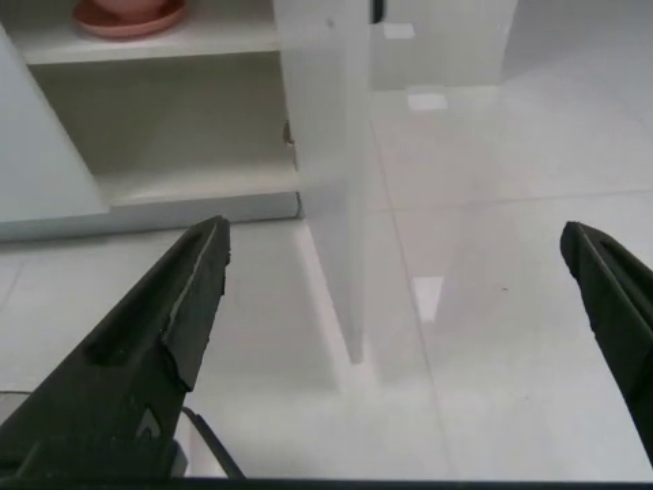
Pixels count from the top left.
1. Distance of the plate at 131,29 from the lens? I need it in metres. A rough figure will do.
Its depth is about 0.69 m.
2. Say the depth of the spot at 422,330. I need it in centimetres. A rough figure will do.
83 cm.
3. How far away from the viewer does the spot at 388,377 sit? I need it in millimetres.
That's 771 mm.
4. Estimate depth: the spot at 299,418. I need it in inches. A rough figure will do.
Around 29 in.
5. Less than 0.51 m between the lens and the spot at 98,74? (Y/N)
N
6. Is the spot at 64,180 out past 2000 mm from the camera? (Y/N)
N
